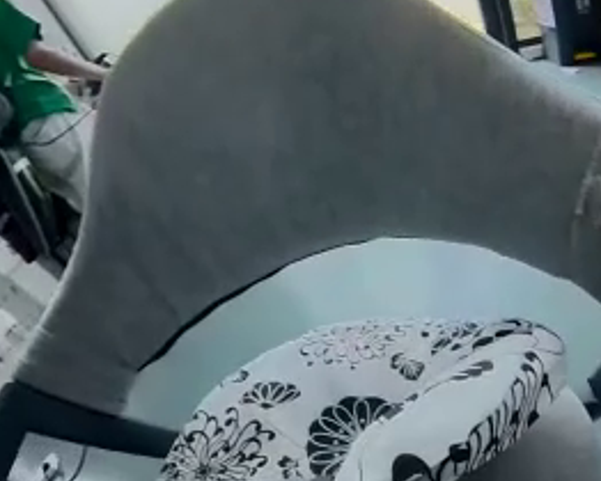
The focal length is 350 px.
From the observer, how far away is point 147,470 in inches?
37.66

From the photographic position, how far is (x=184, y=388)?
3.654ft

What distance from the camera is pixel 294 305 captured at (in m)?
1.125

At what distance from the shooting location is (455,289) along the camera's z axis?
0.878 m

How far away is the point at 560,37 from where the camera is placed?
145.4 centimetres

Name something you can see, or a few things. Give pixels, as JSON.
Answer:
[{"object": "cushion", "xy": [313, 408]}]

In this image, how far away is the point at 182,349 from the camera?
1.259 meters

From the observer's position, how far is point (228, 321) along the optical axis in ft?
4.068
